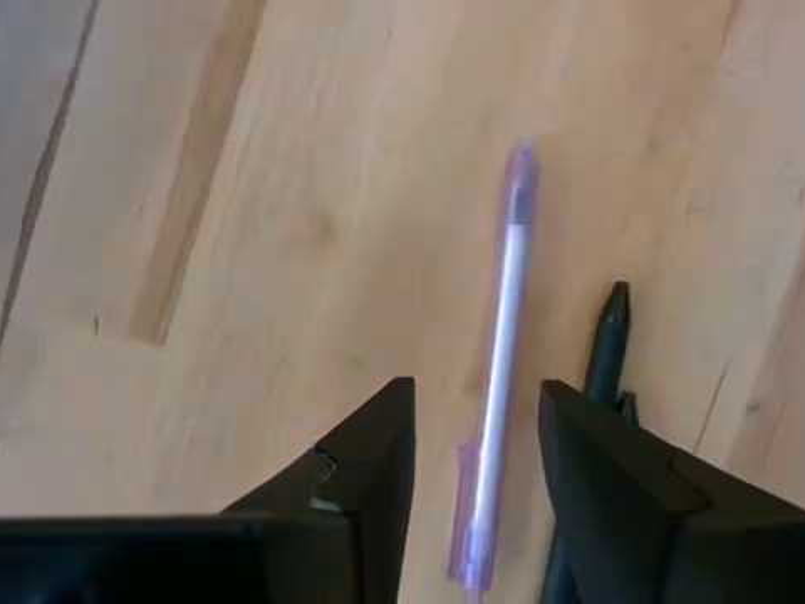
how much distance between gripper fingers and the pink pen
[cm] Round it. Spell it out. nine centimetres
